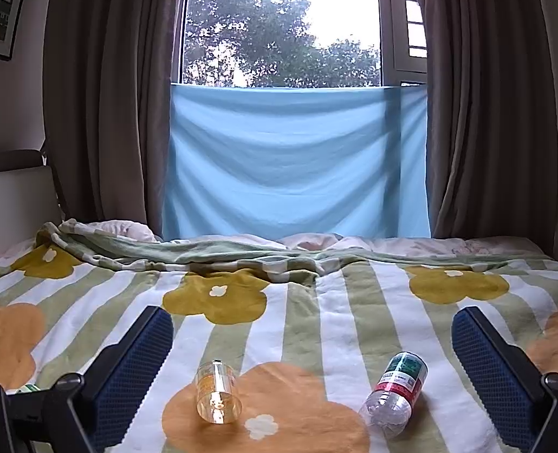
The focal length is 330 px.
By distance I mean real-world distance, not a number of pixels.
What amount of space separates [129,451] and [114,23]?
1.319 meters

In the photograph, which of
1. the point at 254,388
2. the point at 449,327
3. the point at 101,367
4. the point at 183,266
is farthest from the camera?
the point at 183,266

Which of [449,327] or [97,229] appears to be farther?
[97,229]

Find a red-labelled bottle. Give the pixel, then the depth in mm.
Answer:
(395,391), 370 mm

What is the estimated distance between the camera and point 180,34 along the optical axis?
1.188m

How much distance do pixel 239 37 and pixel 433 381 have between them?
138.1 centimetres

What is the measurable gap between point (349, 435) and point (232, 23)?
1459mm

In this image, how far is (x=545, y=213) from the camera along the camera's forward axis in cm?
101.7

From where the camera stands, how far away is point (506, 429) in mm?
62

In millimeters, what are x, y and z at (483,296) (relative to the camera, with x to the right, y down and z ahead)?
(438, 157, 612)

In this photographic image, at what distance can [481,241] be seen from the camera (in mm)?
1045

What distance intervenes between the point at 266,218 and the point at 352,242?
44.8 cm

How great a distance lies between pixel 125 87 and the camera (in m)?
1.045

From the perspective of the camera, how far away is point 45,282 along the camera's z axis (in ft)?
2.239

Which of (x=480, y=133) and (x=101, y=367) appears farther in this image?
(x=480, y=133)

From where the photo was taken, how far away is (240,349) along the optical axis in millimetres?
573

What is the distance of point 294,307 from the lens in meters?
0.708

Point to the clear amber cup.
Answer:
(216, 394)

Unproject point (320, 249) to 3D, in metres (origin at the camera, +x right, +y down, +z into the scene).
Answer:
(0.130, 0.072, 1.049)
